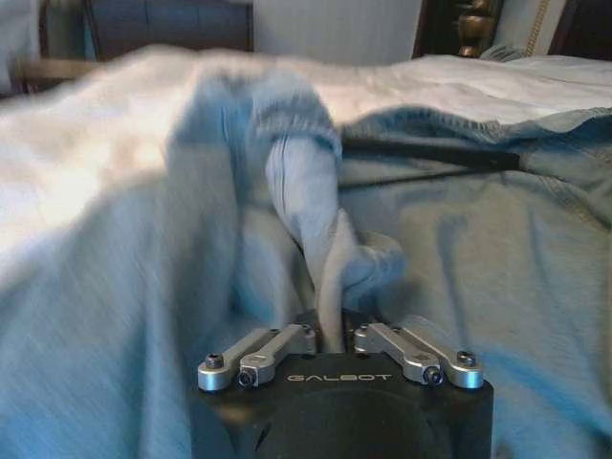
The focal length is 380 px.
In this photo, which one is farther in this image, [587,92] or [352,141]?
[587,92]

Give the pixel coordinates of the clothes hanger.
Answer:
(430, 158)

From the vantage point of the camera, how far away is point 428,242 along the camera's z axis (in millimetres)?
355

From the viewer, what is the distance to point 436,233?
14.44 inches

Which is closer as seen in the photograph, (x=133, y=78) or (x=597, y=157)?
(x=597, y=157)

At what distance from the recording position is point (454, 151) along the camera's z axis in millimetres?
513

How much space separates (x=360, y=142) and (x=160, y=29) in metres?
2.842

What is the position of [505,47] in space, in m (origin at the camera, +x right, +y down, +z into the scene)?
(1.166, -1.095, 2.195)

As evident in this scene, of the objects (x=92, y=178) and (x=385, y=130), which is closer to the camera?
(x=92, y=178)

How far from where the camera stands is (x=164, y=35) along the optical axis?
2768 millimetres

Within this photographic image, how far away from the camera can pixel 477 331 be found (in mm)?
271

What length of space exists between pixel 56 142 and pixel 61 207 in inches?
7.80

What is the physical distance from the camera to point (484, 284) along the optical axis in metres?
0.309

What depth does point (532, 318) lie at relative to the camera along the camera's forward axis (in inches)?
10.87

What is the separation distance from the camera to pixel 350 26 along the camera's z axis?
3.426m

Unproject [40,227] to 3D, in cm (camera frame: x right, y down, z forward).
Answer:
(-22.1, -0.5, 31.1)

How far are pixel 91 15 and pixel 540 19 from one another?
2912 millimetres

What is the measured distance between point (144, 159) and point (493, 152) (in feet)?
1.481
